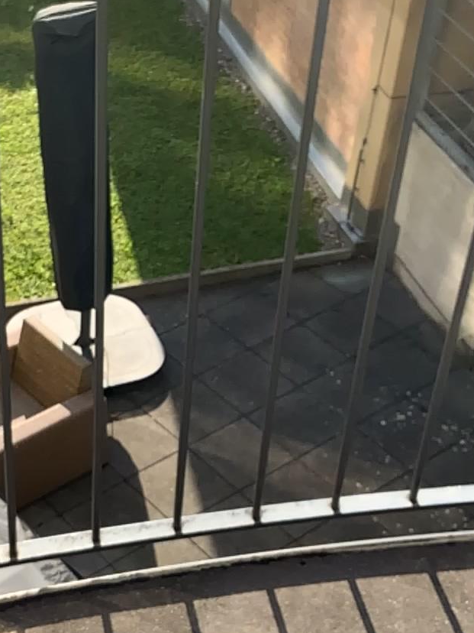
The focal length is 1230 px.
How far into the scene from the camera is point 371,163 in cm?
153

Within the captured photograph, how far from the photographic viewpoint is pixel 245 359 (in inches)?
67.7

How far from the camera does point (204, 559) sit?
1.84 m

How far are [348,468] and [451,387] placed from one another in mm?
189

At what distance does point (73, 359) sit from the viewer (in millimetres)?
1608

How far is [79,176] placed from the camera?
1.45m

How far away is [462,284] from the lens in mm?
1699

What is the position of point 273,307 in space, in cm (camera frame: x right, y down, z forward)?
(5, -1, 171)

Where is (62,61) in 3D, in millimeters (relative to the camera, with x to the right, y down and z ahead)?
(-194, -282, 1368)

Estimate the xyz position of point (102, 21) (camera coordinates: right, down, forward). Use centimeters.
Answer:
(-16, -34, 144)

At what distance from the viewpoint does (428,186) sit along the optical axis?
1.61 m

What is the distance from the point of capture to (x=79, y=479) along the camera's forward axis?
176 centimetres

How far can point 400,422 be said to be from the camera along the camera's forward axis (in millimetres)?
1763
